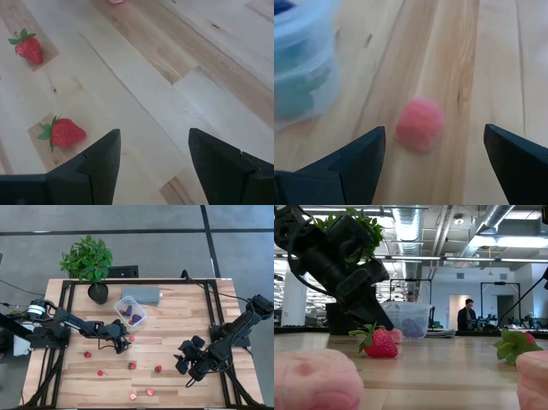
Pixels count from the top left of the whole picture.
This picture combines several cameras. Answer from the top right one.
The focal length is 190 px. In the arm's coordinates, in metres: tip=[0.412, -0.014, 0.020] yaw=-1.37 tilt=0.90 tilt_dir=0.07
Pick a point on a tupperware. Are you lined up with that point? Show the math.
Tupperware: at (275, 62)
Spot straight below the gripper: (431, 138)
Error right in the picture ~ -0.066 m
Error up in the picture ~ 0.003 m
Picture right, in the arm's axes = (cos(yaw), sin(yaw)) = (cos(-1.37), sin(-1.37)) = (0.199, -0.980)
Picture up, in the arm's axes = (-sin(yaw), cos(yaw)) = (0.980, 0.199)
Move = error right * picture right + error up * picture up = -0.066 * (0.199, -0.980) + 0.003 * (0.980, 0.199) = (-0.010, 0.065) m
Target = tip + move = (0.412, -0.014) + (-0.010, 0.065) = (0.402, 0.051) m
Distance to move = sqrt((-0.010)**2 + 0.065**2) = 0.066 m
Lined up (within 0.02 m)? 0.066 >= 0.02, so no
